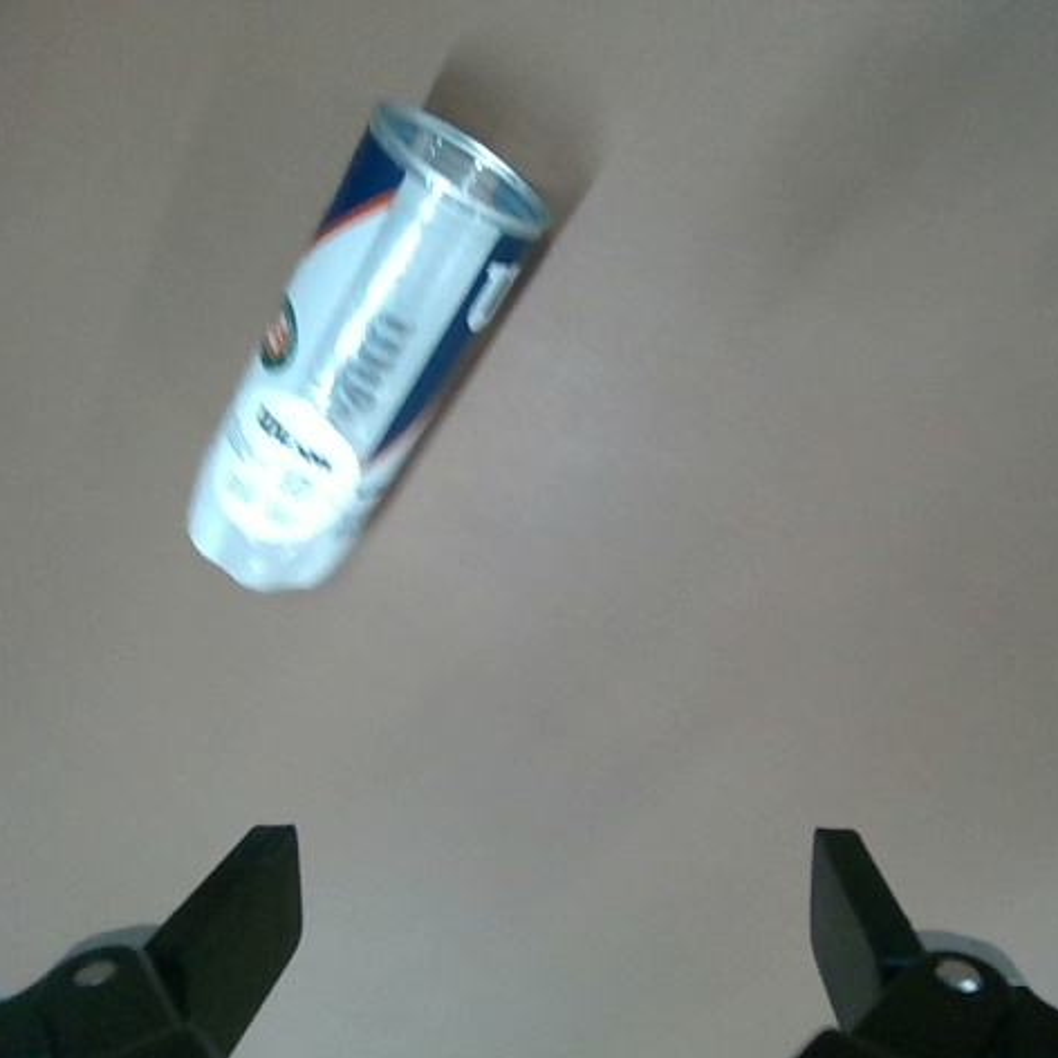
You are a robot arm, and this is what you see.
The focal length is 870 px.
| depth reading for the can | 30.1 cm |
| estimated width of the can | 7.0 cm |
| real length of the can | 21.6 cm |
